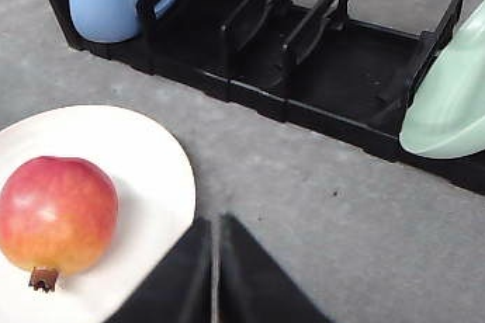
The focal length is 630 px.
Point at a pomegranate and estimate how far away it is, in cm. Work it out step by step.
Position in the image: (55, 212)
Opposite edges: (7, 258), (105, 173)
Apparent size = √((105 − 7)² + (258 − 173)²) = 130 px
True size ≈ 7.9 cm
Depth = focal length × true size ÷ apparent size = 630 × 7.9 ÷ 130 = 38.3 cm
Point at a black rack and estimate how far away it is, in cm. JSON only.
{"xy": [339, 76], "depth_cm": 51.3}
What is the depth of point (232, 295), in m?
0.095
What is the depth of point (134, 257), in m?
0.429
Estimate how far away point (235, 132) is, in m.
0.499
